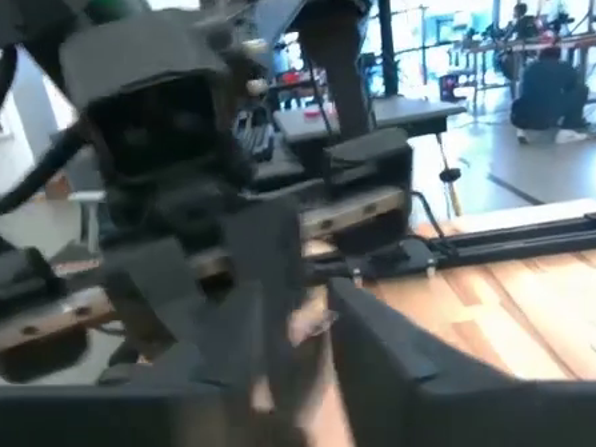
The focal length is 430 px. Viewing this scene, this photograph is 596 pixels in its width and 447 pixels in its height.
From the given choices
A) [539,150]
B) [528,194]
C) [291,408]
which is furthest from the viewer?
[539,150]

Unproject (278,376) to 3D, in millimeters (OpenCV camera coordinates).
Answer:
(-6, 44, 124)

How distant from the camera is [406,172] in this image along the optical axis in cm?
18.3

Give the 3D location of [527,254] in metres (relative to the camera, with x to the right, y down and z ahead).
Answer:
(0.333, 0.045, 0.667)

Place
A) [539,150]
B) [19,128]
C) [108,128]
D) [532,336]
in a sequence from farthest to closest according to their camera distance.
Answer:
1. [19,128]
2. [539,150]
3. [532,336]
4. [108,128]

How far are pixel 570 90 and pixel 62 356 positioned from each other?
5.055 metres

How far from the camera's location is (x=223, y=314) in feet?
0.265

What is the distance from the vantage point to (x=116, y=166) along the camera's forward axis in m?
0.152

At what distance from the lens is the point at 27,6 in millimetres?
155

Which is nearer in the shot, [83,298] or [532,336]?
[83,298]

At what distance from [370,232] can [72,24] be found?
0.154m

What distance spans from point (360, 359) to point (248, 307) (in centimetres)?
2.4

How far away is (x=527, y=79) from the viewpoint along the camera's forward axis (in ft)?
14.444

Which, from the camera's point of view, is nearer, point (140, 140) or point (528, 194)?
point (140, 140)

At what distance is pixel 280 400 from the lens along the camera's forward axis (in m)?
0.121

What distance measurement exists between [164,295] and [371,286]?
53.8 centimetres

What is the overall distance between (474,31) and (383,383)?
5417mm

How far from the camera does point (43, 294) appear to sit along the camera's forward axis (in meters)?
0.155

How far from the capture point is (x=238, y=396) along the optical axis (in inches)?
2.39

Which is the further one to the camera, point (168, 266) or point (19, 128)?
point (19, 128)

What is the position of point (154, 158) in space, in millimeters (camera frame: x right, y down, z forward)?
(-54, -24, 156)

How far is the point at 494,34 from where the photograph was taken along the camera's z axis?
186.38 inches

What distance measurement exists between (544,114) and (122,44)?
4986 millimetres
